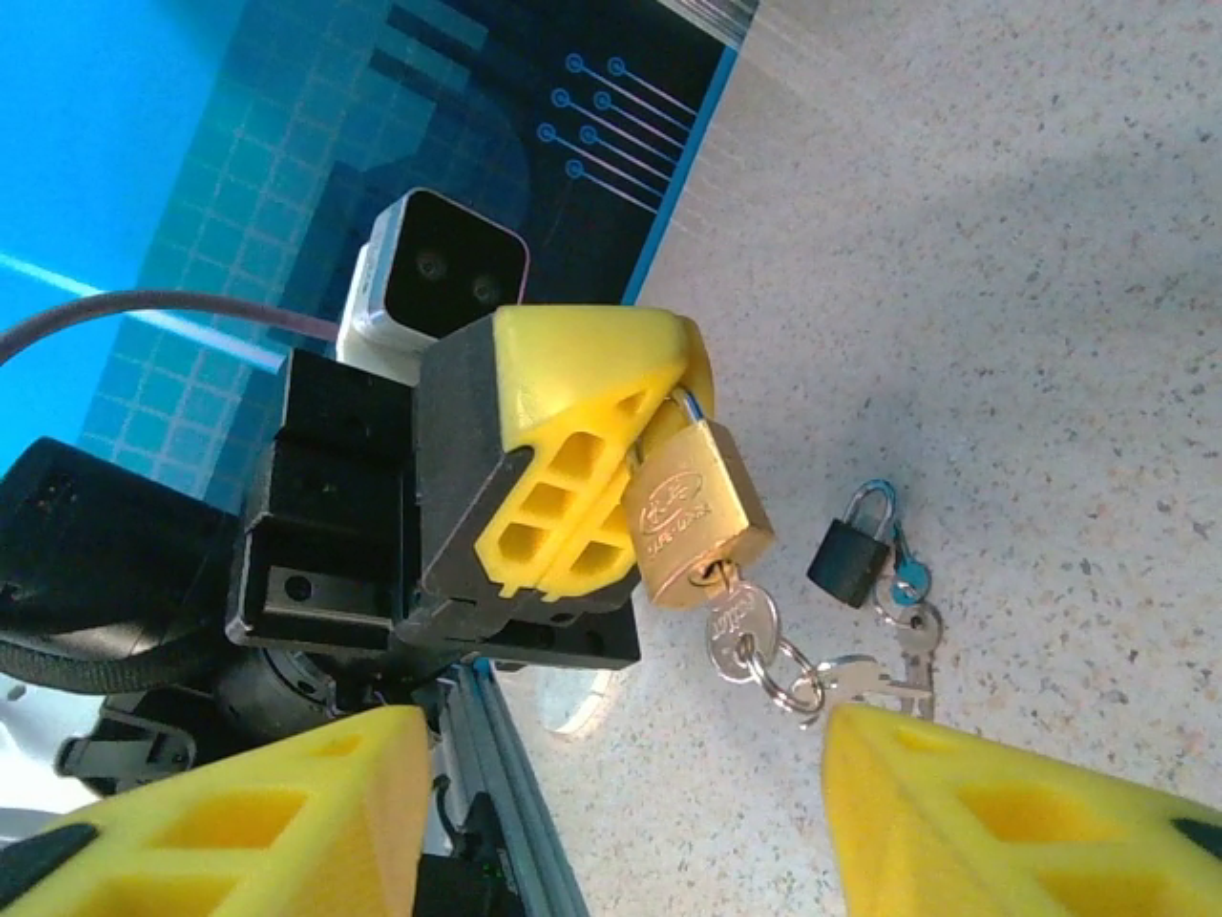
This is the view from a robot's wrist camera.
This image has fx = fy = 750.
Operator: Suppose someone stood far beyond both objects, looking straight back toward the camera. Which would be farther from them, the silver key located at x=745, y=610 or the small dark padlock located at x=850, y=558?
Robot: the silver key
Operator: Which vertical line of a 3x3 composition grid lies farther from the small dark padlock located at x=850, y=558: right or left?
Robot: left
